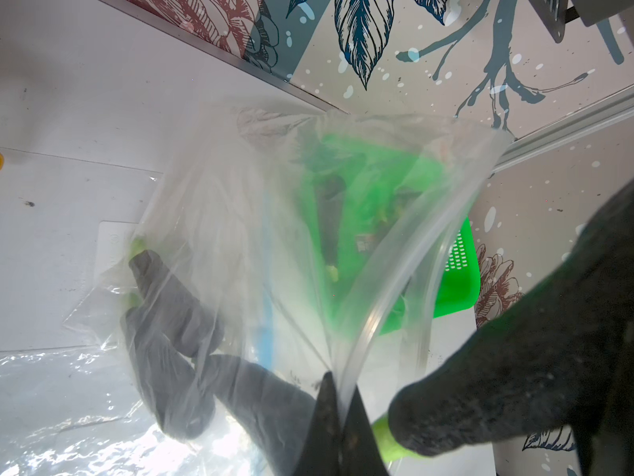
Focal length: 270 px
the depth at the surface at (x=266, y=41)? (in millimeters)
441mm
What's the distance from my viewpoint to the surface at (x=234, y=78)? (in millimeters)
428mm
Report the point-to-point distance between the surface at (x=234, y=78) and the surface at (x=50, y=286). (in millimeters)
342mm
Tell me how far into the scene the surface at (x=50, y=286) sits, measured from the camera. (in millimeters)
278mm
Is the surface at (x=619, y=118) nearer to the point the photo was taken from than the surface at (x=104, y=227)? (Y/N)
N
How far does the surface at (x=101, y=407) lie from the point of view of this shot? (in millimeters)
278mm
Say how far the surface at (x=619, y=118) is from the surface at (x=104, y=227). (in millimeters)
891mm
